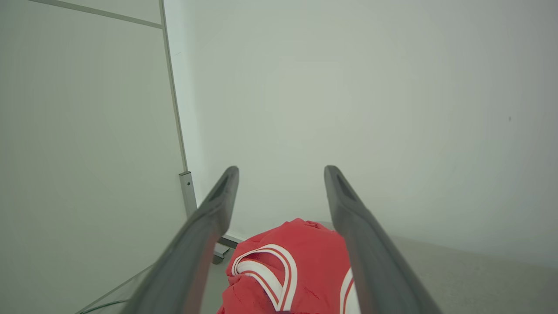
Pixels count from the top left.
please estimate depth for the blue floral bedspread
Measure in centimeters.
not in the image
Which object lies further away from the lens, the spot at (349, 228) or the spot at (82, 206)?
spot at (82, 206)
